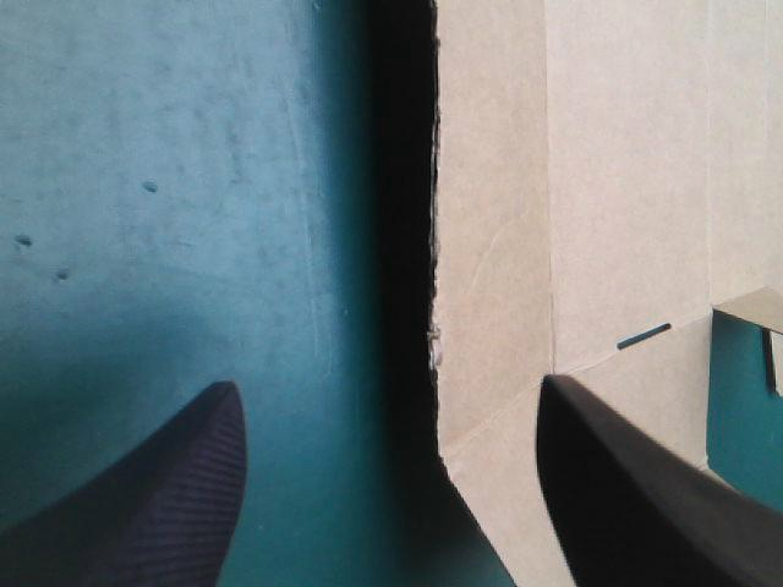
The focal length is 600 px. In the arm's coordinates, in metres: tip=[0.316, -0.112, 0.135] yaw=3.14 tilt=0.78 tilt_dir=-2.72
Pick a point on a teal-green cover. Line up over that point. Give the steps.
Teal-green cover: pixel (160, 184)
Going straight down, the gripper lands at: (231, 367)
Gap right in the picture ≈ -0.016 m
Gap up in the picture ≈ 0.051 m
Picture right, in the arm's axes = (cos(yaw), sin(yaw)) = (cos(3.14), sin(3.14)) = (-1.000, 0.002)
Picture up, in the arm's axes = (-sin(yaw), cos(yaw)) = (-0.002, -1.000)
Move = gap right * picture right + gap up * picture up = -0.016 * (-1.000, 0.002) + 0.051 * (-0.002, -1.000) = (0.016, -0.051) m
Goal = tip + move = (0.316, -0.112) + (0.016, -0.051) = (0.332, -0.163) m
Distance to move = sqrt(0.016^2 + (-0.051)^2) = 0.053 m
Lined up already (within 0.02 m)? 0.053 >= 0.02, so no
